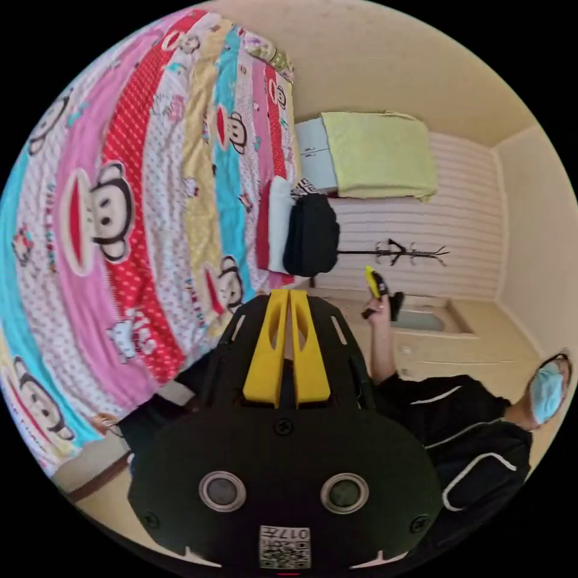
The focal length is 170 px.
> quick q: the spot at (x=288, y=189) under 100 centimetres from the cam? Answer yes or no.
Yes
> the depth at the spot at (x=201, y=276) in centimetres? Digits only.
40.4
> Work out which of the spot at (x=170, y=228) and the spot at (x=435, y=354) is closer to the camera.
spot at (x=170, y=228)
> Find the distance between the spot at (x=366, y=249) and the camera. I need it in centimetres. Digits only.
199.1
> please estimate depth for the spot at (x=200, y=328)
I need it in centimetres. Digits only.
38.9
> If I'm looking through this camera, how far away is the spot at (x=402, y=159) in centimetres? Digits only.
115.7
